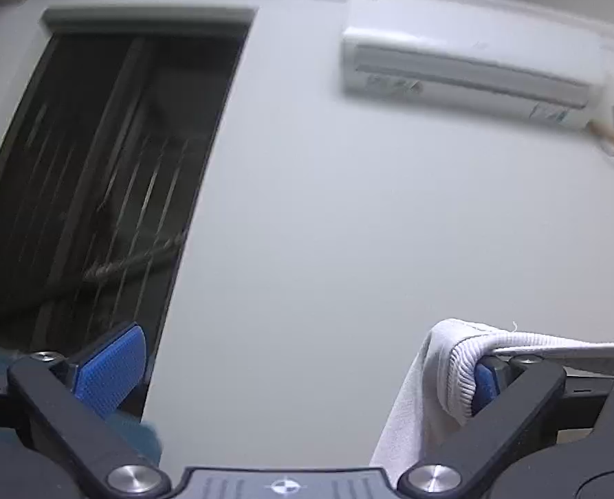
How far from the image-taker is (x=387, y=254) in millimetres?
1504

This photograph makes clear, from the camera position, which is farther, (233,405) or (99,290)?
(99,290)

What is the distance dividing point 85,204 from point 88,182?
0.091 meters

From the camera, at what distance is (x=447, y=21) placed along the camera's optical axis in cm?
143.1

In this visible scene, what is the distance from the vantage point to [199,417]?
4.816ft

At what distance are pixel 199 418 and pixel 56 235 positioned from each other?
3.036ft

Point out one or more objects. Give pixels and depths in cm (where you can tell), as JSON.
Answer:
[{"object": "white garment", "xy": [459, 380]}, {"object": "dark doorway", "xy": [102, 196], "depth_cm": 184.2}, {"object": "air conditioner", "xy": [471, 67], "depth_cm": 142.1}]

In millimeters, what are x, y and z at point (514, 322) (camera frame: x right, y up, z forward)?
(598, -217, 1387)

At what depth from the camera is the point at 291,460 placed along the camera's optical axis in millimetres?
1392

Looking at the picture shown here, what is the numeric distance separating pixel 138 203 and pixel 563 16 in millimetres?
1710

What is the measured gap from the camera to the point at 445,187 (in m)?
1.527

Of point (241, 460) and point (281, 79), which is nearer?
point (241, 460)

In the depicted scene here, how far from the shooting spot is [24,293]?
1758 millimetres

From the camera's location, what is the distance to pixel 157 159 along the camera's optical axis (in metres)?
1.847

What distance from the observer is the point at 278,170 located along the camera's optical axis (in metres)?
1.633

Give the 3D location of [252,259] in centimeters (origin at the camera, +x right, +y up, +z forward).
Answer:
(-16.7, -3.1, 157.5)

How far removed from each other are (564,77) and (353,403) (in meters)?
1.140
